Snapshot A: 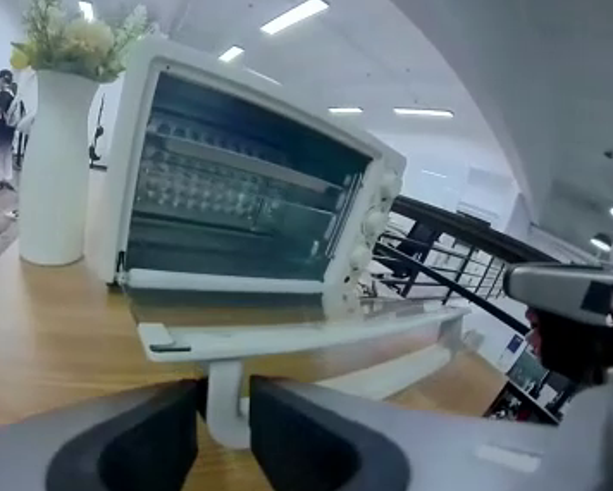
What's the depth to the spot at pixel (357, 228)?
About 411 mm.
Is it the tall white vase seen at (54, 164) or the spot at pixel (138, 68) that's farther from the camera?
The tall white vase seen at (54, 164).
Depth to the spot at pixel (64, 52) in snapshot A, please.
About 160 mm.
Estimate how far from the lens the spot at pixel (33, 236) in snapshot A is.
About 205 mm.
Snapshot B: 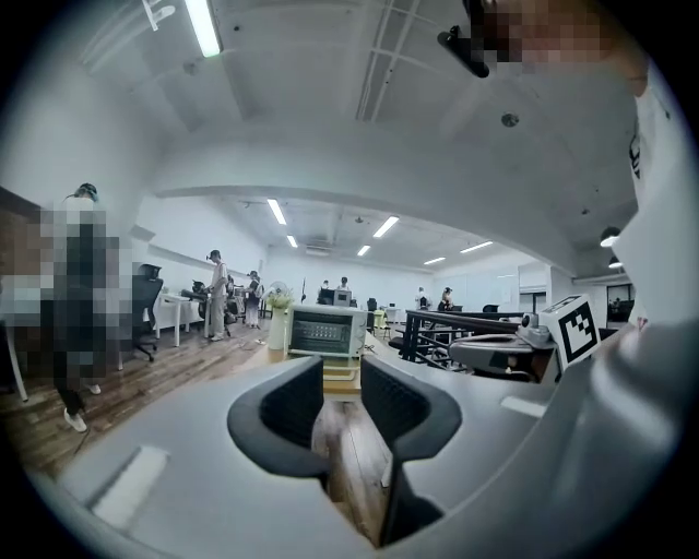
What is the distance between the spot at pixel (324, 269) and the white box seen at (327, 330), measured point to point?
About 4464 mm.
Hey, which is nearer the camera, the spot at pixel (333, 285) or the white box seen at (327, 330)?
The white box seen at (327, 330).
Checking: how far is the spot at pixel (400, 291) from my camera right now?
About 5457 mm.
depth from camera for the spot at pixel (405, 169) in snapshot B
About 1582 mm.
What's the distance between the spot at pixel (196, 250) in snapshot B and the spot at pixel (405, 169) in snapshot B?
About 3758 mm.
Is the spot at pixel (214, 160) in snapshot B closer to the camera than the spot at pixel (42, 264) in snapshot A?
Nope.
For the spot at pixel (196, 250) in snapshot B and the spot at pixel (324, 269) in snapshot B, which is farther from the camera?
The spot at pixel (324, 269) in snapshot B.
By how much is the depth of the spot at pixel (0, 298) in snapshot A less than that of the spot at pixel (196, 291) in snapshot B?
2277 mm.
